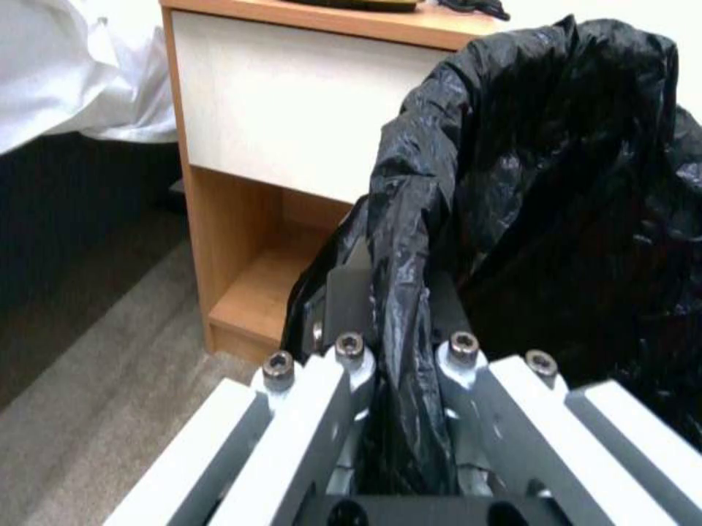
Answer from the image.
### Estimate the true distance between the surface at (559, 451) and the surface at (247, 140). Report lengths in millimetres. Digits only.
454

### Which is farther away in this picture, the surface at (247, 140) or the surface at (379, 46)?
surface at (247, 140)

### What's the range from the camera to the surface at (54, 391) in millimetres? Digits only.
569

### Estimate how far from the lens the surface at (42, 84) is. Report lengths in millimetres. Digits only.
330

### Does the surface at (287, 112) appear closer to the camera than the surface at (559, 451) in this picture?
no

